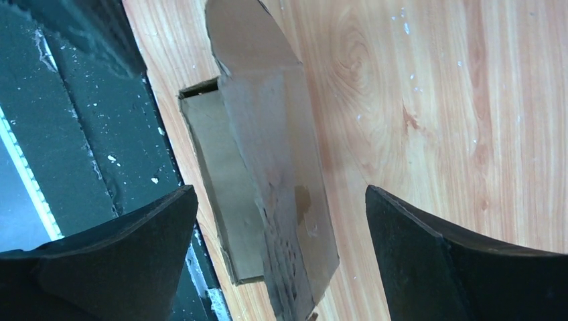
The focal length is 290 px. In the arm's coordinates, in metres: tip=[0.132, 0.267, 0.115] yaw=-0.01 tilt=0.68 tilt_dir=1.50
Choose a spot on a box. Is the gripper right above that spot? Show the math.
Box: at (253, 136)
Where the gripper would land: (269, 193)
Gap right in the picture ≈ -0.005 m
Gap up in the picture ≈ 0.035 m
Picture right, in the arm's axes = (cos(yaw), sin(yaw)) = (cos(-0.01), sin(-0.01)) = (1.000, -0.010)
Picture up, in the arm's axes = (-sin(yaw), cos(yaw)) = (0.010, 1.000)
Move = gap right · picture right + gap up · picture up = -0.005 · (1.000, -0.010) + 0.035 · (0.010, 1.000) = (-0.005, 0.035) m
New position = tip + move = (0.132, 0.267) + (-0.005, 0.035) = (0.127, 0.302) m
Distance to move = √((-0.005)² + 0.035²) = 0.035 m
Lined up (within 0.02 m)? 0.035 ≥ 0.02, so no
